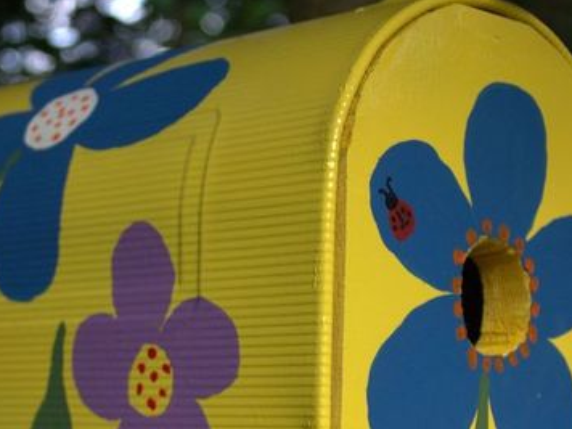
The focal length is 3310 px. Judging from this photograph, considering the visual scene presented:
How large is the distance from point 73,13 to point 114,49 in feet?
3.14

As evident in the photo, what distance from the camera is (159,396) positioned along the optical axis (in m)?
4.68

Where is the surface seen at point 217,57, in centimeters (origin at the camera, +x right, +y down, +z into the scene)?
(-10, -24, 506)

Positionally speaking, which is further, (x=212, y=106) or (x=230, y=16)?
(x=230, y=16)

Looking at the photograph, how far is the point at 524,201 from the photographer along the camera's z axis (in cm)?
502

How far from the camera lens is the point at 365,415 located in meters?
4.41

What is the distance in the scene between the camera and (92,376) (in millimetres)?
4864

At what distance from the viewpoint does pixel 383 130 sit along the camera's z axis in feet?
14.8

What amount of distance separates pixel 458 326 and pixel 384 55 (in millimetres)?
432

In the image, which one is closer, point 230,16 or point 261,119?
point 261,119

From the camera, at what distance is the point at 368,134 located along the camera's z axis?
14.7 feet

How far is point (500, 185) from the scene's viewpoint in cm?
492

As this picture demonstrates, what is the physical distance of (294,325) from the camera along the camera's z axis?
4.37 m

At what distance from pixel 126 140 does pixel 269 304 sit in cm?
64

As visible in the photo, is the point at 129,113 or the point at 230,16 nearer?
the point at 129,113

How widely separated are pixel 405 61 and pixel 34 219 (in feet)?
2.54

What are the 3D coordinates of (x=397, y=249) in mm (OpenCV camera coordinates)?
(153, 49, 4556)

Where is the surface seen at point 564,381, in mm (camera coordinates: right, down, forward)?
(430, 258, 5115)

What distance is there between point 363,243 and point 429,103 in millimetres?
342

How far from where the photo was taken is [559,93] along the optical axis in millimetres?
5152

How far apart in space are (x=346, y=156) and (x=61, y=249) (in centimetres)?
74
